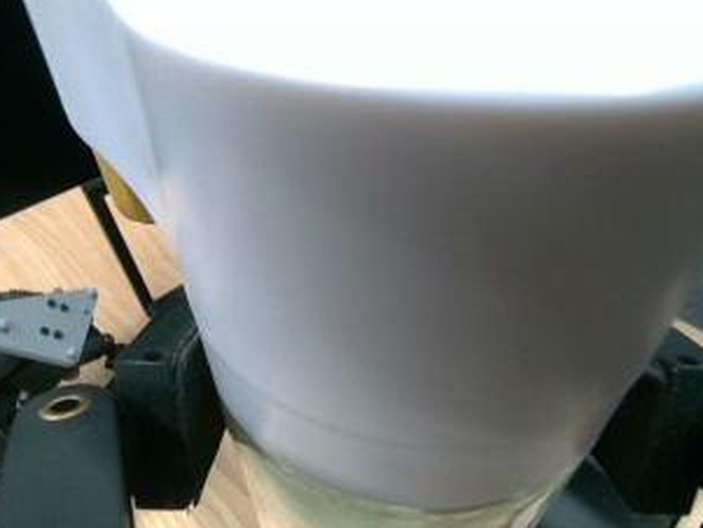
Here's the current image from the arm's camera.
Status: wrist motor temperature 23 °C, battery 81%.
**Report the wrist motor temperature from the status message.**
23 °C

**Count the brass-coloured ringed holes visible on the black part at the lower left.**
There is one brass-coloured ringed hole.

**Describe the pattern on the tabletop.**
Light wood grain

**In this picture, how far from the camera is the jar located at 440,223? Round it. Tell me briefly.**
Maybe 4 cm.

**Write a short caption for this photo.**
A large whitish container sits between black gripper fingers above a light wood surface.

